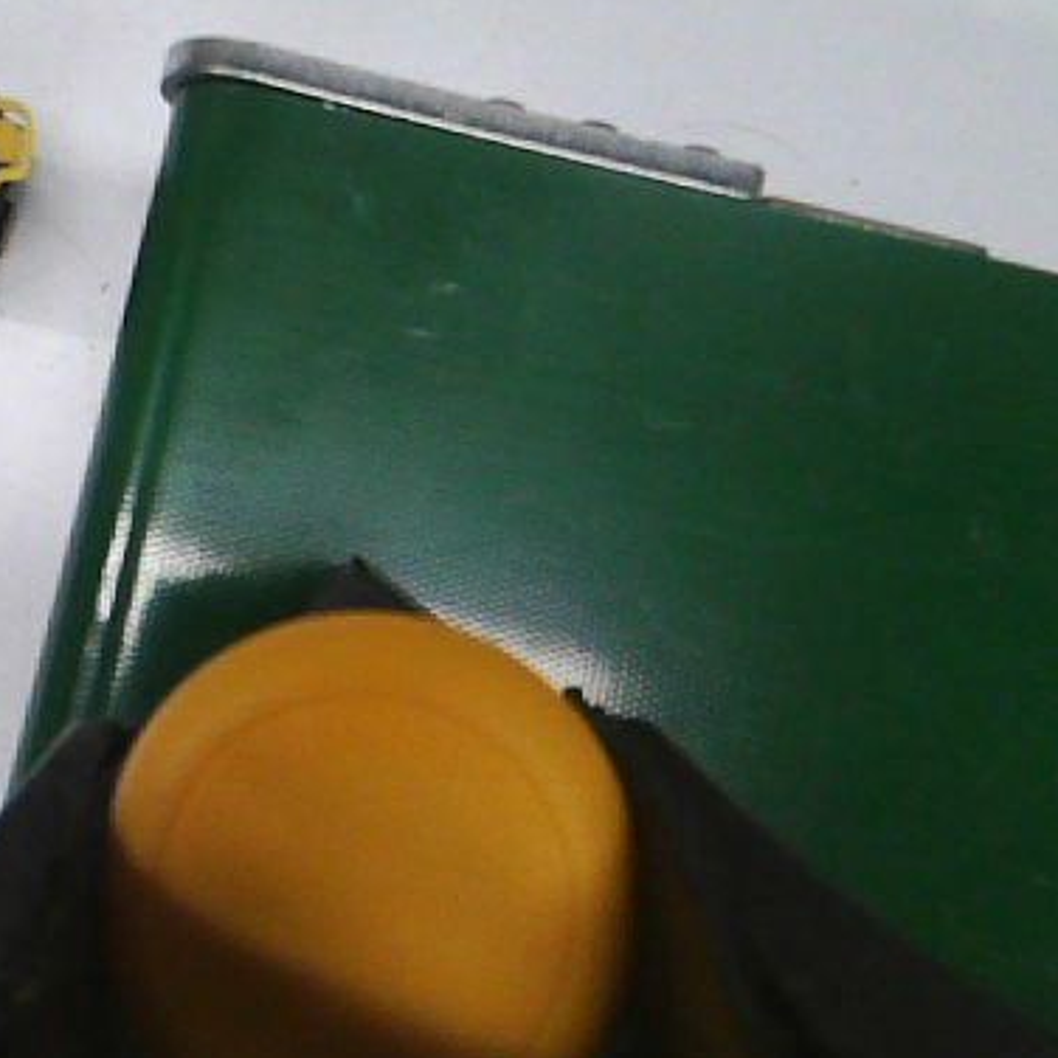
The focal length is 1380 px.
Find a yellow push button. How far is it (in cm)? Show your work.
Pixel: (367, 887)
Edge pixels: (113, 897), (628, 897)
Apparent size = 628 − 113 = 515 px
Real size ≈ 3.8 cm
Depth = focal length × real size ÷ apparent size = 1380 × 3.8 ÷ 515 = 10.2 cm
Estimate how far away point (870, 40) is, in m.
0.27
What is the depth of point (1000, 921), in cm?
18.0
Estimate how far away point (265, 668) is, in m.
0.11
